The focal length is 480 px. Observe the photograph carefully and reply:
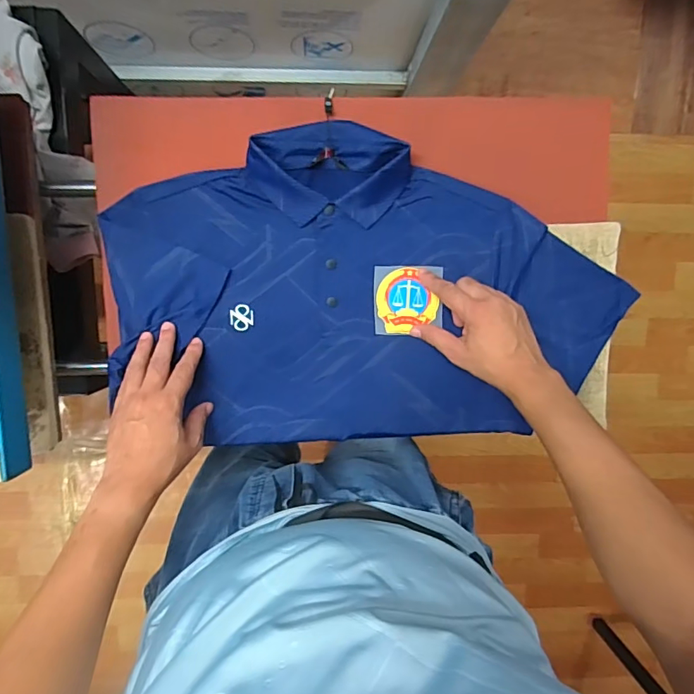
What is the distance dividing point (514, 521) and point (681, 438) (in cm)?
58.8

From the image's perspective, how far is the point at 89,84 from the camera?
80.4cm

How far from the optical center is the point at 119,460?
1.537 ft

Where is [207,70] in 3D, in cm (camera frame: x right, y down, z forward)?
(-32.3, -63.9, 113.4)

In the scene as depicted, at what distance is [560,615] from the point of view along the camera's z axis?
5.056ft

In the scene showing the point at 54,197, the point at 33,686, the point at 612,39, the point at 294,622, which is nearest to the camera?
the point at 294,622

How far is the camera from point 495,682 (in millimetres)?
246

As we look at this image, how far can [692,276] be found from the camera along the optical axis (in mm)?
1431

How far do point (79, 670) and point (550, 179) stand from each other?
0.68 meters

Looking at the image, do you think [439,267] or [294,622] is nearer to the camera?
[294,622]

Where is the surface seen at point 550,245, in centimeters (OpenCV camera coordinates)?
(24.8, -12.3, 58.8)

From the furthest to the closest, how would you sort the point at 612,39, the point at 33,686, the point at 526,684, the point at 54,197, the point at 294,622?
the point at 612,39
the point at 54,197
the point at 33,686
the point at 294,622
the point at 526,684

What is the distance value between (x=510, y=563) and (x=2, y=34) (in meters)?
1.67

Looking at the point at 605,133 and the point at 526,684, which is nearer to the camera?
the point at 526,684

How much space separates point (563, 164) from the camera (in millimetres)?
589

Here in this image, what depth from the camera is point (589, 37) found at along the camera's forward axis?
1.36 m

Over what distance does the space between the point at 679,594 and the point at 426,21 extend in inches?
39.47

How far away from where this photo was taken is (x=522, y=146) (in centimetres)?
59.2

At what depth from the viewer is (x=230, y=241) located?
1.866 feet

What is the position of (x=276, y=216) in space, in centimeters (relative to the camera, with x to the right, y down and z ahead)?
(-8.3, -15.2, 56.9)

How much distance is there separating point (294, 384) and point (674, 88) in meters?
1.47

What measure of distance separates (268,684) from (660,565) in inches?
11.64
